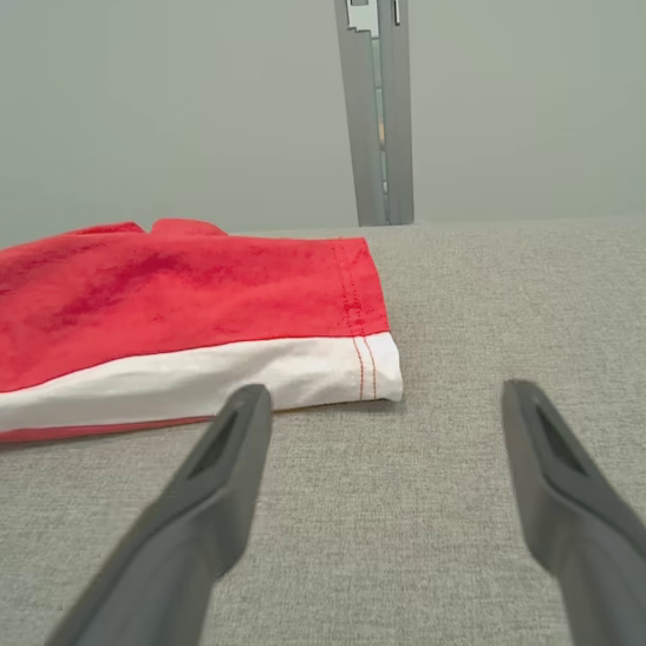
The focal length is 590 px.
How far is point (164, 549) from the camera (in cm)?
7.1
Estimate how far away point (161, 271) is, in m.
0.272
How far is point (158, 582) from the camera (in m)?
0.067
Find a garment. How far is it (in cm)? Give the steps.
Position in the image: (95, 330)
Opposite edges: (33, 243), (52, 435)
Apparent span = √((52 − 33)² + (435 − 243)²) = 193 px
Physical span ≈ 9.1 cm
Distance from the camera = focal length × physical span / apparent span = 590 × 9.1 / 193 = 27.8 cm
